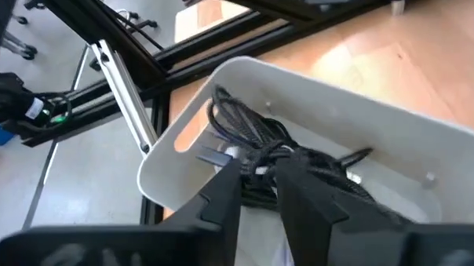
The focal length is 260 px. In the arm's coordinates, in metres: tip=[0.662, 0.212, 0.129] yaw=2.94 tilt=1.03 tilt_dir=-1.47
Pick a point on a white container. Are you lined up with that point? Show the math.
White container: at (424, 175)
Where the gripper would land, going straight down: (321, 229)
Gap right in the picture: about 0.077 m
Gap up in the picture: about 0.023 m
Picture right, in the arm's axes = (cos(yaw), sin(yaw)) = (cos(2.94), sin(2.94)) = (-0.980, 0.200)
Picture up, in the arm's axes = (-sin(yaw), cos(yaw)) = (-0.200, -0.980)
Move = gap right * picture right + gap up * picture up = 0.077 * (-0.980, 0.200) + 0.023 * (-0.200, -0.980) = (-0.080, -0.007) m
Target = tip + move = (0.662, 0.212) + (-0.080, -0.007) = (0.582, 0.205) m
Distance to move = sqrt((-0.080)^2 + (-0.007)^2) = 0.080 m
Lined up (within 0.02 m)? 0.080 >= 0.02, so no
